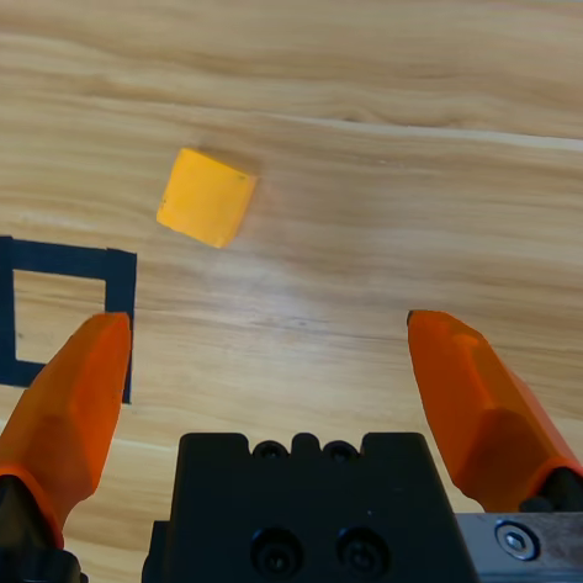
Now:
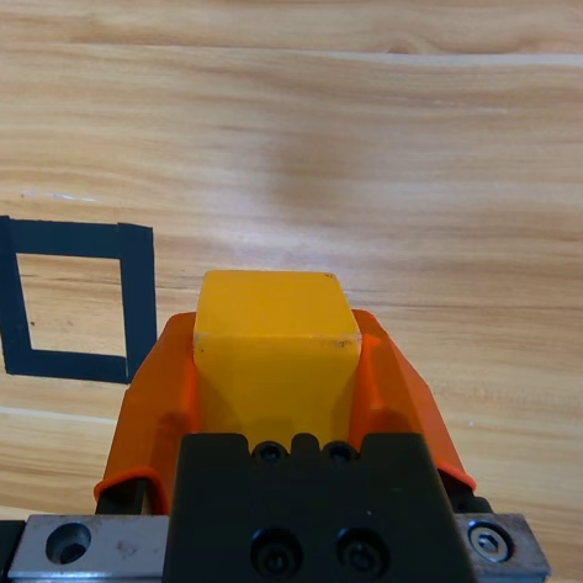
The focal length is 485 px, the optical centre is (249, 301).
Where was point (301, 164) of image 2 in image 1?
[268, 206]
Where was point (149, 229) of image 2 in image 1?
[134, 255]
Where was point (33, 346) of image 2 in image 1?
[18, 357]
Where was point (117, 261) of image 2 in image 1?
[103, 282]
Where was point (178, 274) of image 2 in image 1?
[155, 297]
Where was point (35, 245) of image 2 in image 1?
[31, 264]
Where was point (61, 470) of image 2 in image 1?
hidden
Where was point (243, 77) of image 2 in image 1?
[223, 131]
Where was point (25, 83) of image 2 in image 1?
[39, 124]
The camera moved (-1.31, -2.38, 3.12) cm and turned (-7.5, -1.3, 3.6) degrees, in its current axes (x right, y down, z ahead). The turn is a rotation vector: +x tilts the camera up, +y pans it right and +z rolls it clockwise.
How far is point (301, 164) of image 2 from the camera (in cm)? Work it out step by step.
Match in image 1: (268, 206)
Lens distortion: small
Without the rotation = (268, 206) rotated by (7.5, 1.3, -3.6) degrees = (272, 136)
Shift in x = 272 - 301 = -29 px
Pixels from centre = 272 - 249 = 23 px
Depth = (focal length · move right - pixels from centre · move ahead) / shift = (485 · (-1.31) - 23 · 3.12) / (-29) = (-635.35 - 71.76) / (-29) = -707.11 / (-29) = 24.4 cm
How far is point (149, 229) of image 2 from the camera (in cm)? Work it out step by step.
Match in image 1: (134, 255)
Lens distortion: small
Without the rotation = (134, 255) rotated by (7.5, 1.3, -3.6) degrees = (139, 197)
Shift in y = 197 - 229 = -32 px
Pixels from centre = 197 - 301 = -104 px
Depth = (focal length · move down - pixels from centre · move ahead) / shift = (485 · (-2.38) - (-104) · 3.12) / (-32) = (-1154.3 - (-324.48)) / (-32) = -829.82 / (-32) = 25.9 cm
